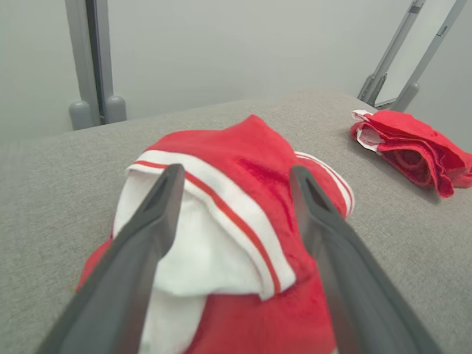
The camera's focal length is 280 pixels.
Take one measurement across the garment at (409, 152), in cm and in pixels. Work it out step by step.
Actual size ≈ 7.4 cm
Edges: (399, 170), (427, 125)
Size in the image = √((427 - 399)² + (170 - 125)²) = 53 px
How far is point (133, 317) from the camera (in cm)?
6.2
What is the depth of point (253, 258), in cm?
11.2
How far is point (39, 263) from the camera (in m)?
0.188
